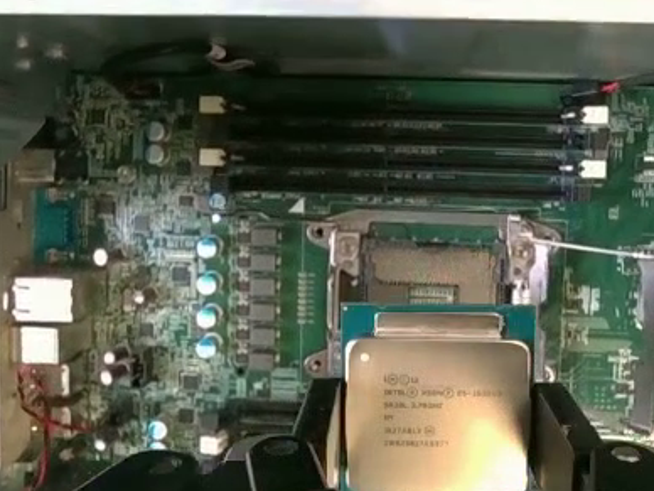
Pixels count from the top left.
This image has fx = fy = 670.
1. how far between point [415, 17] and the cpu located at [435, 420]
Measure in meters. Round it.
The distance is about 0.08 m.
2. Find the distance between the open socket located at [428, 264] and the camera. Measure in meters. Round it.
Close to 0.27 m.
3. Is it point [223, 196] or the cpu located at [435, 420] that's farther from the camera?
Point [223, 196] is the farther one.
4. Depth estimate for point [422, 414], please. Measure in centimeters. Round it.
14 cm or so.
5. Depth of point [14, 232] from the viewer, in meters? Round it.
Roughly 0.27 m.
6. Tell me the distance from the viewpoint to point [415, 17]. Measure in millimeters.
Its depth is about 119 mm.
